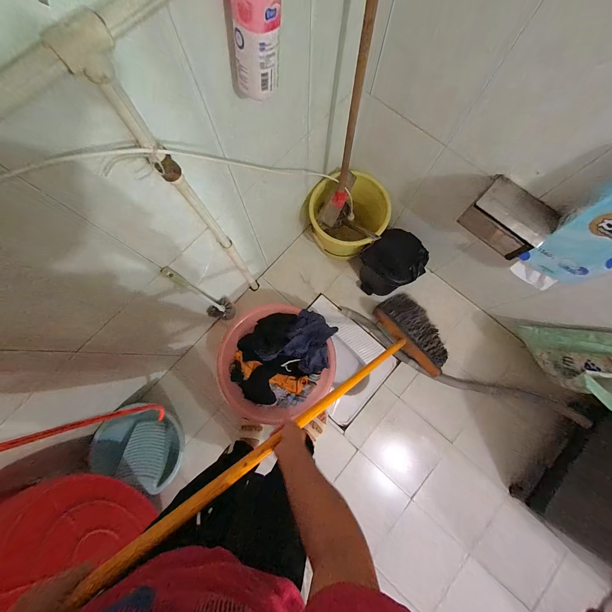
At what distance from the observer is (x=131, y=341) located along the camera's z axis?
0.90 metres

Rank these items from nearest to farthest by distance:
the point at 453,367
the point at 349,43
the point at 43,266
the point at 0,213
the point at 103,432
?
the point at 0,213 < the point at 43,266 < the point at 349,43 < the point at 103,432 < the point at 453,367

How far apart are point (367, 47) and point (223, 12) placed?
13.81 inches

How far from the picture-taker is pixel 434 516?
3.926 feet

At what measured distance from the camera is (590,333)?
3.184ft

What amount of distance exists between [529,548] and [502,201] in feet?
4.84

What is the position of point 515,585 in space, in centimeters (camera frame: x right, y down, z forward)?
(90.7, 121.2, 112.6)

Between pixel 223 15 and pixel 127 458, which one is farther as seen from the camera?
pixel 127 458

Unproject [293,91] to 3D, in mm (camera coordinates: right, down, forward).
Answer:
(-32, -542, 657)

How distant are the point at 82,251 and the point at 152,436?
1001 mm

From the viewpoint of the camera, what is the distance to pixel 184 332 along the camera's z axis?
118.3 cm

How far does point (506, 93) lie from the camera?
631 millimetres

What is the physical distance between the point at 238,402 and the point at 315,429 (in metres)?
0.37

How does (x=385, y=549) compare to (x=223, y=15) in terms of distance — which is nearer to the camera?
(x=223, y=15)

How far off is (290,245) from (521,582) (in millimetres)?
1844

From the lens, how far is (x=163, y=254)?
0.69 m

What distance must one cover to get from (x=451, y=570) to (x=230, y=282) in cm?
160.1

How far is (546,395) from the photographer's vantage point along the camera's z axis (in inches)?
45.90

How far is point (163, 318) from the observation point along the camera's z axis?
0.97 m

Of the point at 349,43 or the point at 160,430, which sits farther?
the point at 160,430

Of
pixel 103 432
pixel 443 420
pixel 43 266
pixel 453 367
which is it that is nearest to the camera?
pixel 43 266

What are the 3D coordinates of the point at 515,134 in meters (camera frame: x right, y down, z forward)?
(0.554, -0.453, 0.686)

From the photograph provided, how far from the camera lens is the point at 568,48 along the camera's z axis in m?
0.52
